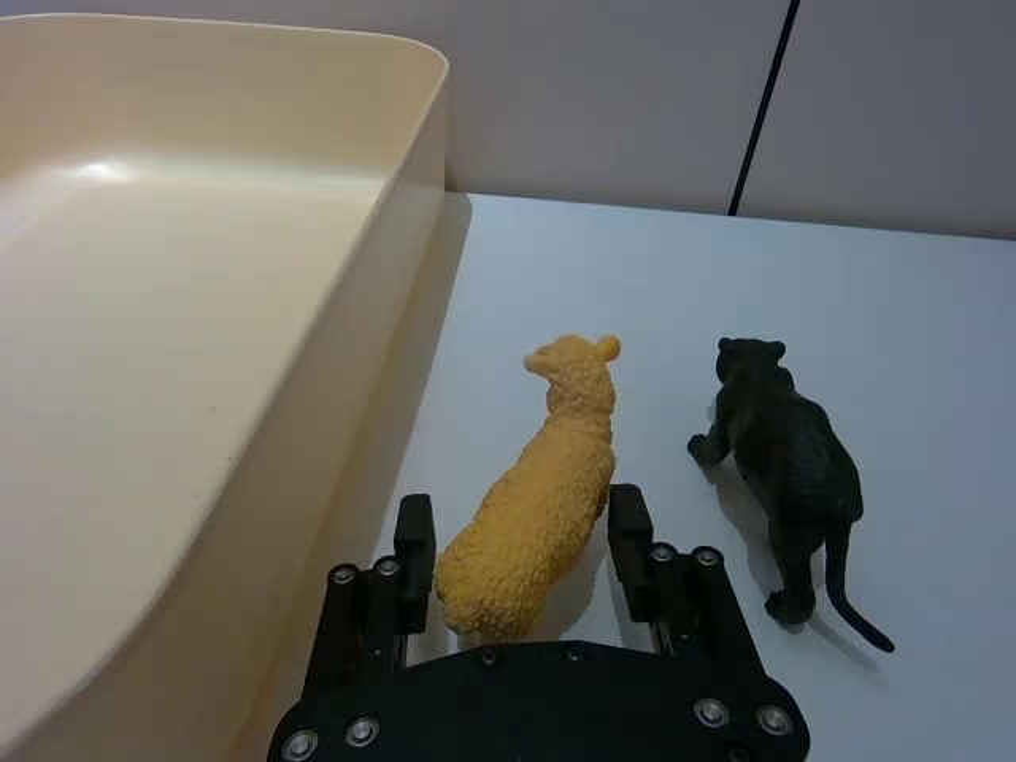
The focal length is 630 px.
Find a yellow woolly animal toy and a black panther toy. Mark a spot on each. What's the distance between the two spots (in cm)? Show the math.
Yellow woolly animal toy: pixel (540, 486), depth ≈ 16.2 cm
Black panther toy: pixel (786, 453), depth ≈ 16.6 cm
Gap in the image plane ≈ 6.6 cm
Depth gap = 16.6 − 16.2 = 0.4 cm
Straight-line distance = √(gap in the image plane² + depth gap²) = √(6.6² + 0.4²) = 6.6 cm
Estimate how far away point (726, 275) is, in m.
0.314
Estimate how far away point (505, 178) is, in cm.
36.3
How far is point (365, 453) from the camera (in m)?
0.226
